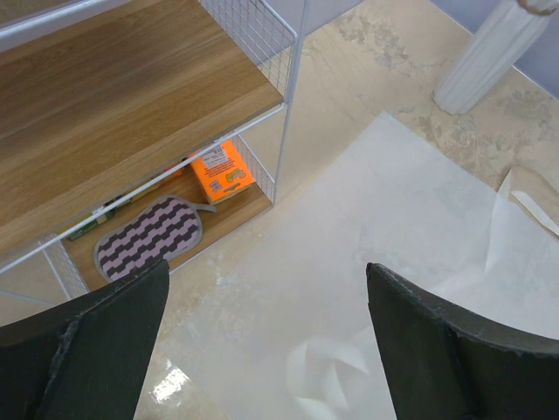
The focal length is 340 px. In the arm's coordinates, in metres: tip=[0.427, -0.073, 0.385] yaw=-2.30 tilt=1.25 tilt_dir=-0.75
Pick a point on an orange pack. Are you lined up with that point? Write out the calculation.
Orange pack: at (222, 171)
Where the gripper would land if lowered straight down: (260, 331)
Gap right in the picture: about -0.063 m
Gap up in the picture: about 0.219 m
Picture right, in the arm's axes = (cos(yaw), sin(yaw)) = (cos(-2.30), sin(-2.30)) = (-0.666, -0.746)
Picture up, in the arm's axes = (-sin(yaw), cos(yaw)) = (0.746, -0.666)
Move = gap right * picture right + gap up * picture up = -0.063 * (-0.666, -0.746) + 0.219 * (0.746, -0.666) = (0.205, -0.099) m
New position = tip + move = (0.427, -0.073) + (0.205, -0.099) = (0.632, -0.172) m
Distance to move = sqrt(0.205^2 + (-0.099)^2) = 0.228 m
Lined up (within 0.02 m)? 0.228 >= 0.02, so no
